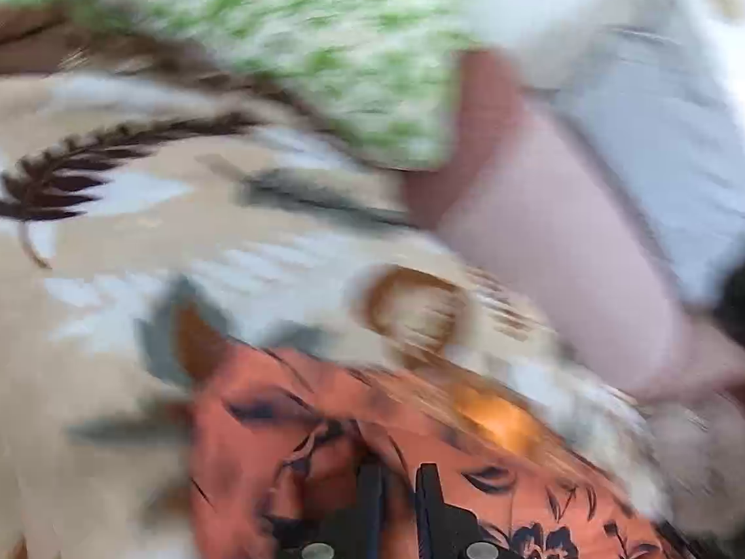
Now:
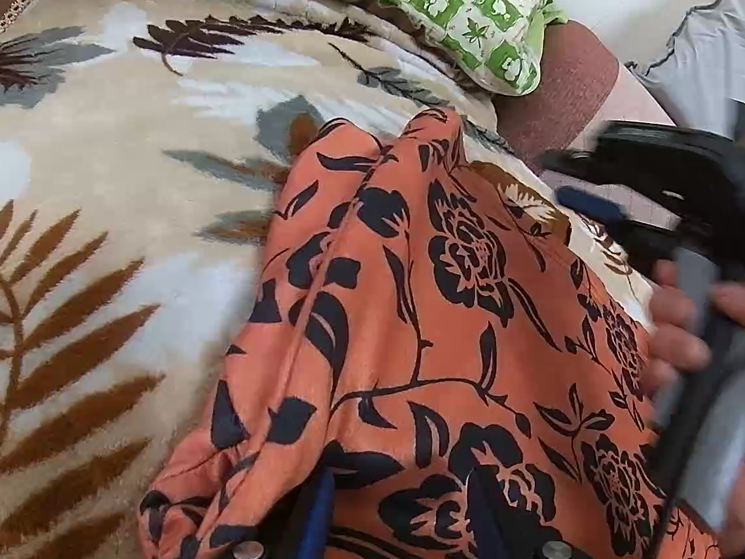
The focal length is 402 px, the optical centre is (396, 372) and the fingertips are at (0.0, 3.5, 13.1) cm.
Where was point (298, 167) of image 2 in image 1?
[203, 416]
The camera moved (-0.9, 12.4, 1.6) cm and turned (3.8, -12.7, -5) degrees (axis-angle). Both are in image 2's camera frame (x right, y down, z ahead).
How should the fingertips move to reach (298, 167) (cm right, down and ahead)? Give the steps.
Same point in image 1: (203, 416)
Lens distortion: too large to triangulate
Depth ≈ 15.8 cm
Right of the camera ≈ -4.3 cm
Down from the camera ≈ -9.1 cm
From the fingertips = (right, down, depth) - fingertips = (-4.3, -9.1, 15.8) - (0.0, 3.5, 13.1) = (-4.3, -12.6, 2.7) cm
Between the fingers? no
